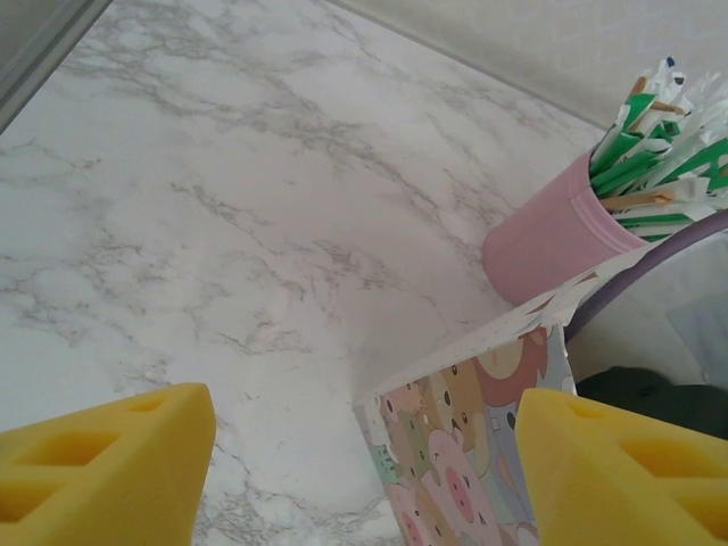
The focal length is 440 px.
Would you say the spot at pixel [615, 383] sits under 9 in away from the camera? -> Yes.
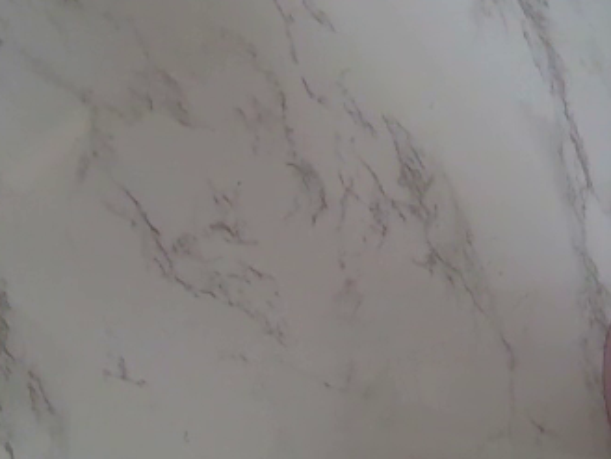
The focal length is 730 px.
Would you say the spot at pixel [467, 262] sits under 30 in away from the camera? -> Yes.
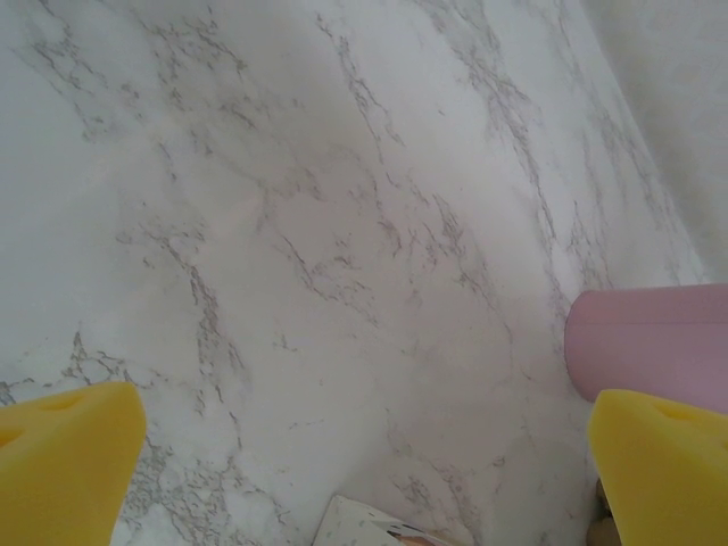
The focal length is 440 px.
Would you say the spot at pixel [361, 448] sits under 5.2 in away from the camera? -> No.
